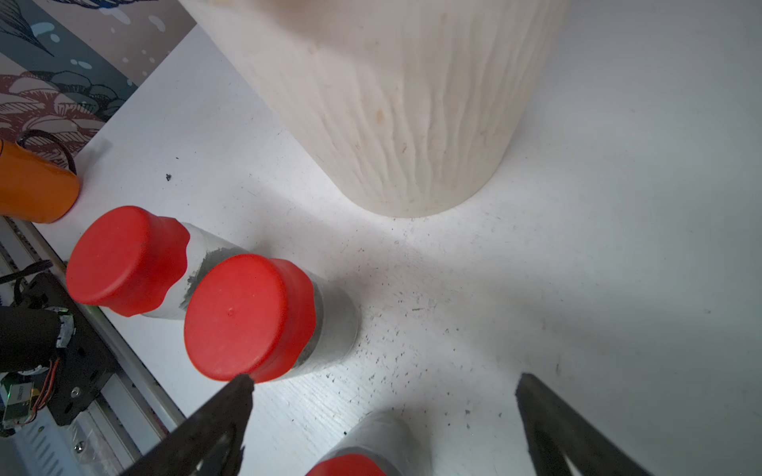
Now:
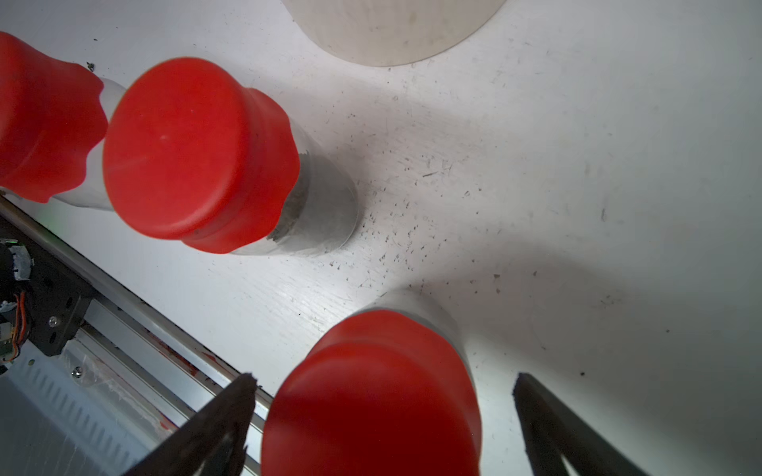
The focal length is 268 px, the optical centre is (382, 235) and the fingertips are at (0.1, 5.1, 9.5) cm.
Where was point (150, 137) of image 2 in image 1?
[222, 307]
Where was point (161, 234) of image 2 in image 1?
[216, 377]
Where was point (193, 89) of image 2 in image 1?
[255, 279]
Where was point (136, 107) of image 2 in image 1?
[216, 283]
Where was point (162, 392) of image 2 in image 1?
out of view
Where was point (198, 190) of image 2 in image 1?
[247, 351]
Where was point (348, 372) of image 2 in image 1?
out of view
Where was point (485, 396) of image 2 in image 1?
out of view
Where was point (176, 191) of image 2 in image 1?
[232, 348]
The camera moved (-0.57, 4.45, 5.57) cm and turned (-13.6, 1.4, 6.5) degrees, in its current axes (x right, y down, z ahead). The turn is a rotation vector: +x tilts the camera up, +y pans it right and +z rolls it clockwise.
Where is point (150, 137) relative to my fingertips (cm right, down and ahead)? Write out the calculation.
Same point in image 1: (222, 307)
Lens distortion: small, but non-square pixels can throw off triangulation
Estimated depth ~ 9.8 cm
Right of the camera ~ -8.5 cm
Down from the camera ~ -3.3 cm
From the fingertips = (right, down, depth) - fingertips = (-8.5, -3.3, 9.8) - (0.1, 5.1, 9.5) = (-8.6, -8.4, 0.3) cm
Between the fingers? no
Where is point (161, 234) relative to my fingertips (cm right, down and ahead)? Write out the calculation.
Same point in image 1: (216, 377)
Lens distortion: small, but non-square pixels can throw off triangulation
Estimated depth ~ 9.5 cm
Right of the camera = (x - centre x) * depth / focal length = (161 - 382) * 9.5 / 268 = -7.8 cm
Down from the camera = (y - centre y) * depth / focal length = (234 - 235) * 9.5 / 268 = 0.0 cm
From the fingertips = (right, down, depth) - fingertips = (-7.8, 0.0, 9.5) - (0.1, 5.1, 9.5) = (-7.9, -5.1, 0.0) cm
Between the fingers? no
